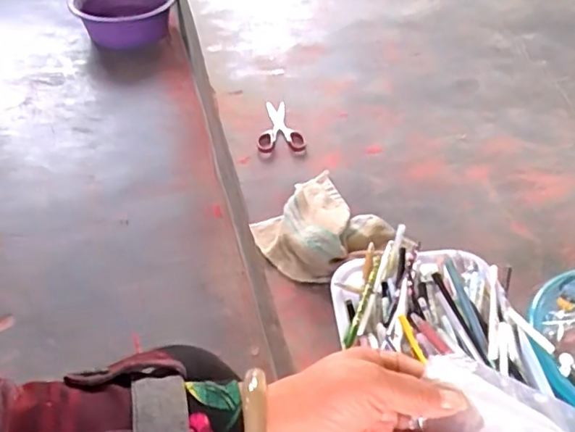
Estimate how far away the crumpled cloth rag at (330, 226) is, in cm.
85.2
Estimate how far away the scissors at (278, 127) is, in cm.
105.7
